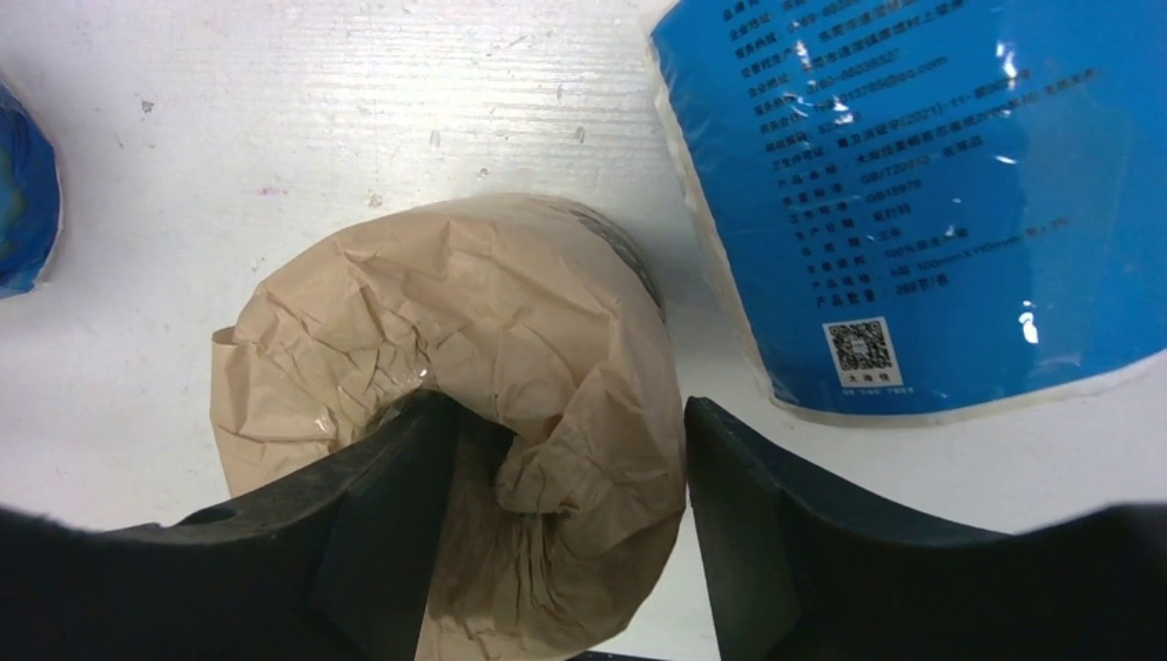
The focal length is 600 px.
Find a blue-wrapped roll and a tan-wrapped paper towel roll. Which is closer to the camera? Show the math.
Blue-wrapped roll: at (30, 192), depth ≈ 22.1 cm
Tan-wrapped paper towel roll: at (468, 299), depth ≈ 11.3 cm
Depths: 11.3 < 22.1
Answer: tan-wrapped paper towel roll
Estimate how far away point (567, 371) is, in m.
0.111
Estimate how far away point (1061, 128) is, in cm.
10.2
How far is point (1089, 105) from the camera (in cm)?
10.1
